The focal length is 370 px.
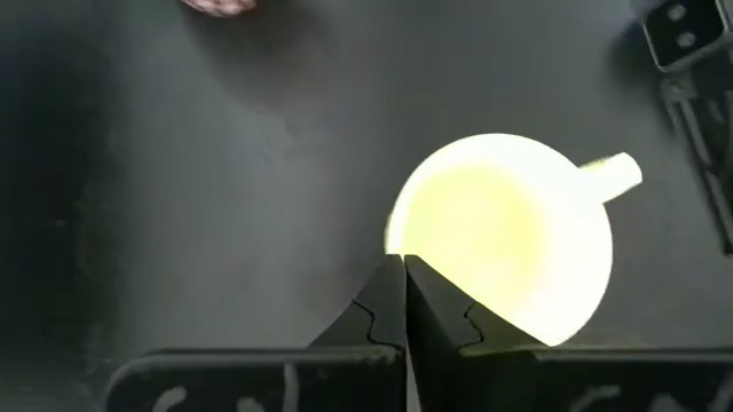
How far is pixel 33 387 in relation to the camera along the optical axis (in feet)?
0.748

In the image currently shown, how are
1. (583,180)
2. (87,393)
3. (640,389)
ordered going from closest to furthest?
(640,389), (583,180), (87,393)

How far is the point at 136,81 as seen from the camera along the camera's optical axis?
246 mm

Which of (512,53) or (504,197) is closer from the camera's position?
(504,197)

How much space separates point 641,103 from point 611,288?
0.129m

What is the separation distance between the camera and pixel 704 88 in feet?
0.779

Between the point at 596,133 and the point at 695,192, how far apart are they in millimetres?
78

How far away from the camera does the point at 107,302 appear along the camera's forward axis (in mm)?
234

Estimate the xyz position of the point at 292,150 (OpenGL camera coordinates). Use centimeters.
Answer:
(-5.1, 3.9, -24.5)

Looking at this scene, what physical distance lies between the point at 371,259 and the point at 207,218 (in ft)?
0.359

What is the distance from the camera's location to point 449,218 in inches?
6.03

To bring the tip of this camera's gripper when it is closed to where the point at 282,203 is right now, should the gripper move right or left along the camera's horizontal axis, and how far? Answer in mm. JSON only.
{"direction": "left", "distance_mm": 67}

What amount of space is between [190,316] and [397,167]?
0.164 m

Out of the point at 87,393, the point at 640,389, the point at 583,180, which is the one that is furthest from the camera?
the point at 87,393

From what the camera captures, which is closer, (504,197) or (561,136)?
(504,197)

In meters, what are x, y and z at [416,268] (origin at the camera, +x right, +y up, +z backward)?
(0.012, -0.015, -0.094)

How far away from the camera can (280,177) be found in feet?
0.797

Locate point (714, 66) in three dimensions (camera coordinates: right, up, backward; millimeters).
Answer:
(212, 88, -226)

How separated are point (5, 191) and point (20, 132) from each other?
40mm

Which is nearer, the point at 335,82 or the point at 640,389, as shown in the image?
the point at 640,389

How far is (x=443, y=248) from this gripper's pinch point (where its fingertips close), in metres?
0.049

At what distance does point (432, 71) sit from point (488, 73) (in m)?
0.039

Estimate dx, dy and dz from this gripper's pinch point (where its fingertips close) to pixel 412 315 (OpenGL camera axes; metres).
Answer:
(0.000, -0.006, 0.023)

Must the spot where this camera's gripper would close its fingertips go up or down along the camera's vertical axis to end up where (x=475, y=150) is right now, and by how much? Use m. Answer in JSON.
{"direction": "up", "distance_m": 0.043}

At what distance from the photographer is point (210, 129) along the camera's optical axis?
24.5 centimetres

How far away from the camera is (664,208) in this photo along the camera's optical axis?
246 millimetres

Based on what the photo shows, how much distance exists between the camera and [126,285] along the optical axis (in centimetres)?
23.5
